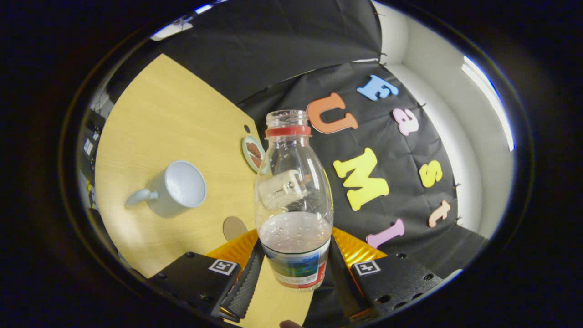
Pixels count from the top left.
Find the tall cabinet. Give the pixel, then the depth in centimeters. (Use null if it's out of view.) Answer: null
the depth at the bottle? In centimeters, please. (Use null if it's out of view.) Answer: 9.1
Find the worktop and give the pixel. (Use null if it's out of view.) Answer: (173,123)
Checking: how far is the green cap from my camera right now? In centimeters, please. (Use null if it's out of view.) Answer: null
